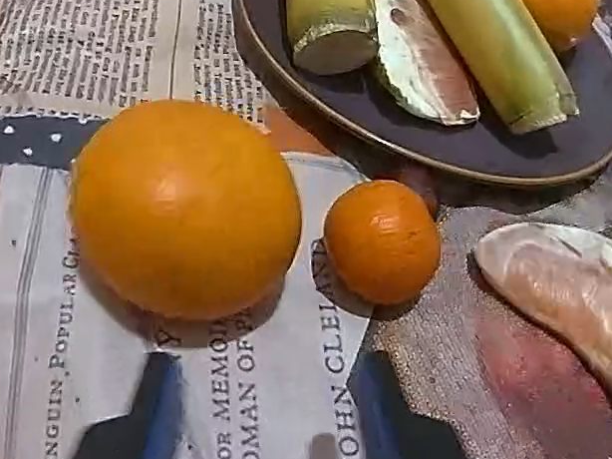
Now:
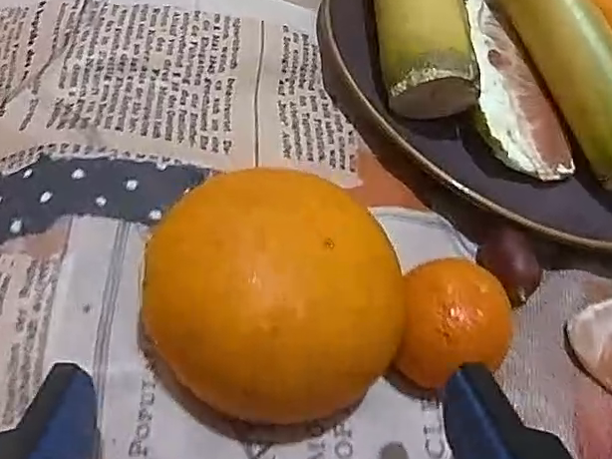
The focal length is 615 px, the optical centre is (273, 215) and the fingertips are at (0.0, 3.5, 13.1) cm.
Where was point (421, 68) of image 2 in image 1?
[319, 24]
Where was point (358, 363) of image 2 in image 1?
[260, 272]
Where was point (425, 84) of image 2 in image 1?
[323, 38]
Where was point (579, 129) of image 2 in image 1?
[483, 78]
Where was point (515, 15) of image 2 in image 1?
out of view
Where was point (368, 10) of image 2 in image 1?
out of view
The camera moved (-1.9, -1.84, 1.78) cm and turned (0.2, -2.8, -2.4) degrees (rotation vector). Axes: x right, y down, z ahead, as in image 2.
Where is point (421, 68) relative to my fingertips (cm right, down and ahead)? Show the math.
Match in image 1: (319, 24)
Lens distortion: small
With the camera's turn undone = (319, 24) rotated by (-0.2, 2.8, 2.4) degrees = (357, 28)
Shift in x = 357 - 421 = -64 px
Pixels from centre = 357 - 273 = 84 px
Depth = (focal length * move right - pixels from centre * move ahead) / shift = (615 * (-1.9) - 84 * 1.78) / (-64) = (-1168.5 - 149.52) / (-64) = -1318.02 / (-64) = 20.6 cm
Right of the camera ~ 5.2 cm
Down from the camera ~ -5.1 cm
From the fingertips = (right, down, depth) - fingertips = (5.2, -5.1, 20.6) - (0.0, 3.5, 13.1) = (5.2, -8.6, 7.5) cm
If I closed now, would that point be between the fingertips? no
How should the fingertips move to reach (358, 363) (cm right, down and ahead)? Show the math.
Match in image 1: (260, 272)
Lens distortion: small
With the camera's turn undone = (260, 272) rotated by (-0.2, 2.8, 2.4) degrees = (288, 274)
Shift in y = 274 - 363 = -89 px
Pixels from centre = 274 - 215 = 59 px
Depth = (focal length * move down - pixels from centre * move ahead) / shift = (615 * (-1.84) - 59 * 1.78) / (-89) = (-1131.6 - 105.02) / (-89) = -1236.62 / (-89) = 13.9 cm
Right of the camera = (x - centre x) * depth / focal length = (358 - 273) * 13.9 / 615 = 1.9 cm
Down from the camera = (y - centre y) * depth / focal length = (363 - 215) * 13.9 / 615 = 3.3 cm
From the fingertips = (right, down, depth) - fingertips = (1.9, 3.3, 13.9) - (0.0, 3.5, 13.1) = (1.9, -0.2, 0.8) cm
If I closed now, would that point be between the fingertips? maybe
